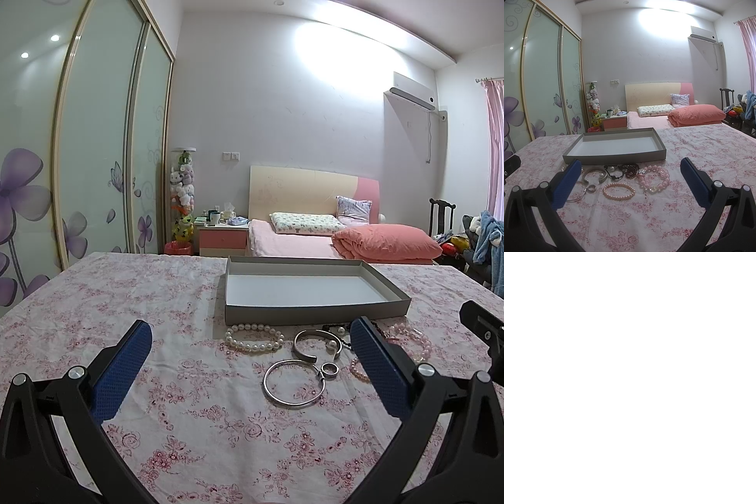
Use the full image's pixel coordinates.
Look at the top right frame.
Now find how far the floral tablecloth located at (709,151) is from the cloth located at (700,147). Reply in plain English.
About 0.043 meters apart.
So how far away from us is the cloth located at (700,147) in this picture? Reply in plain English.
The cloth located at (700,147) sits about 0.369 meters away.
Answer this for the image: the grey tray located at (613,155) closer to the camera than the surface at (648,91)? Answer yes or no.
Yes.
